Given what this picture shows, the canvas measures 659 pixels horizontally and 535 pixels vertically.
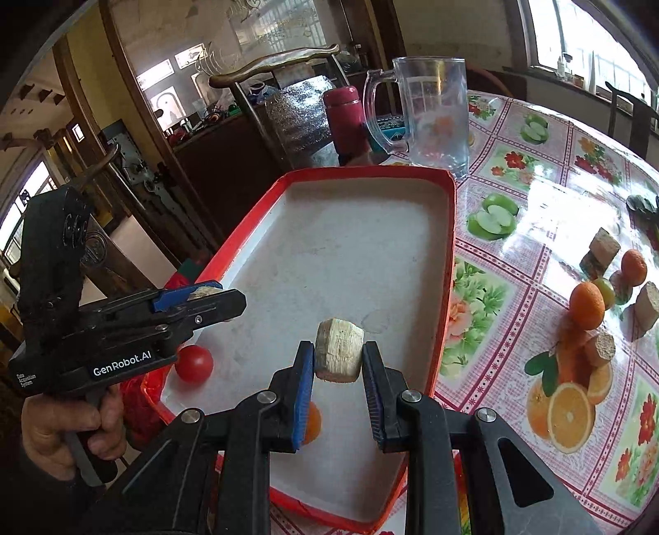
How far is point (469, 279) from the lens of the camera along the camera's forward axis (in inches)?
7.03

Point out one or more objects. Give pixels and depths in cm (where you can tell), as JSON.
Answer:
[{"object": "glass mug", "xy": [432, 111]}, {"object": "tomato", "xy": [193, 363], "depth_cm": 16.3}, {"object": "red flask", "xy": [344, 119], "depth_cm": 37.7}, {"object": "orange", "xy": [312, 423]}]

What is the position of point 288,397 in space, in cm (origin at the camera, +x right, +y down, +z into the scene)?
(-1.6, 4.0, 8.1)

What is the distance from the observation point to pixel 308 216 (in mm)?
276

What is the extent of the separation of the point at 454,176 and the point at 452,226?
127 millimetres

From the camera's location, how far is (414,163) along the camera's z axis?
10.73 inches

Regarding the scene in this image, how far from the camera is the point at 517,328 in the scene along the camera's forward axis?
143 mm

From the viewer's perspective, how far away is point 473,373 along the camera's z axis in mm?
136

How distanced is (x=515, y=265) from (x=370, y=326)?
135 millimetres

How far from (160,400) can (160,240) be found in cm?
60.5

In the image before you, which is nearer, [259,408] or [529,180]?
[259,408]

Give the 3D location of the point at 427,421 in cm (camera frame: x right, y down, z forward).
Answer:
(2.8, 4.2, 6.6)

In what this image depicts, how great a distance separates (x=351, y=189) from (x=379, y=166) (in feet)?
0.141

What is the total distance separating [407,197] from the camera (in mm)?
251

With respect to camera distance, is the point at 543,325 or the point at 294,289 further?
the point at 294,289

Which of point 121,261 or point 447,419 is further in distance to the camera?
point 121,261

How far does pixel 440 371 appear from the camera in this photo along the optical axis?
0.144 meters

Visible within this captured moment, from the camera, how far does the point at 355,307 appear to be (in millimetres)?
188
